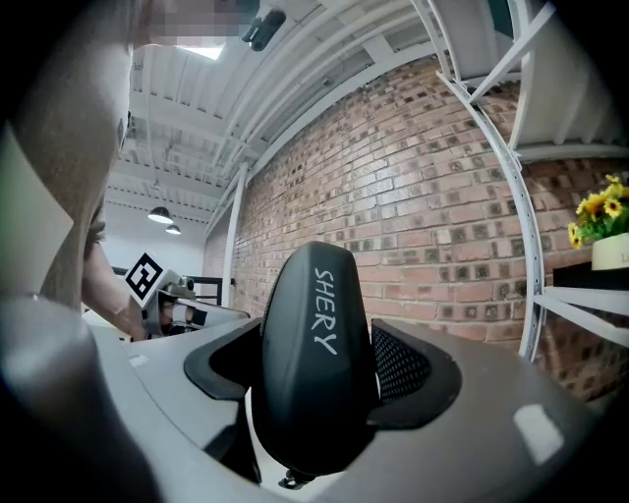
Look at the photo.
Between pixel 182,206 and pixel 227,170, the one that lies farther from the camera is pixel 182,206.
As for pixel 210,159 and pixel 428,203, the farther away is pixel 210,159.
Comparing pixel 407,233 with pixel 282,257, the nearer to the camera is pixel 407,233.
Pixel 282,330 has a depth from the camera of 0.063 m.
